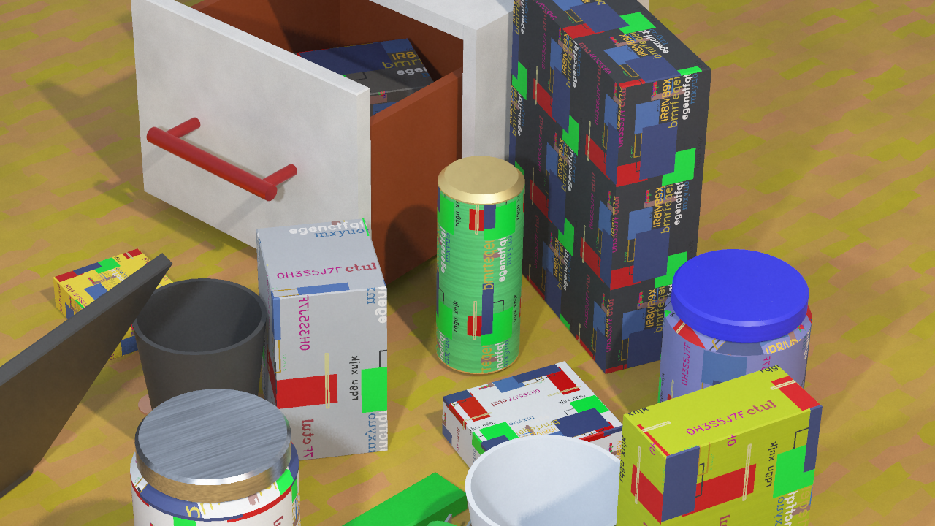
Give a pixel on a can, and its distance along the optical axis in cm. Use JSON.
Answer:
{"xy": [479, 264], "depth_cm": 144.7}

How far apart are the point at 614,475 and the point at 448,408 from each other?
0.545 feet

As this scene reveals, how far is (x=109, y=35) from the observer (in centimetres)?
186.6

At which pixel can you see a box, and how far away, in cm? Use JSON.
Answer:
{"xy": [325, 336], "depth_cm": 137.7}

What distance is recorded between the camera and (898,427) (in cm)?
146.0

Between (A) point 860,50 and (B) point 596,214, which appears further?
(A) point 860,50

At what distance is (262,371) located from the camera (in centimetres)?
146.8

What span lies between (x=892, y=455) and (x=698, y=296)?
16.9 cm

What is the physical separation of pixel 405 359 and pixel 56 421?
254 millimetres

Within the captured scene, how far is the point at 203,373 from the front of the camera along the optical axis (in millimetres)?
1358

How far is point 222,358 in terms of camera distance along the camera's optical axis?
1.355 meters

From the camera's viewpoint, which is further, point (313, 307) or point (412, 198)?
point (412, 198)

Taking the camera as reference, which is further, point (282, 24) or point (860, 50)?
point (860, 50)

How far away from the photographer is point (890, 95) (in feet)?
5.923

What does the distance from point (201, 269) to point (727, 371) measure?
402mm

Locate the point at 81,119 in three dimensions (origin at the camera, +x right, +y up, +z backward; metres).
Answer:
(-0.285, 0.106, -1.756)

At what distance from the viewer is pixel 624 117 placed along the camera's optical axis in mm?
1399

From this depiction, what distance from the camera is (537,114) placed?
1.511 m

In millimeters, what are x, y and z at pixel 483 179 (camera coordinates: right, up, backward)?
(9, 51, -1439)
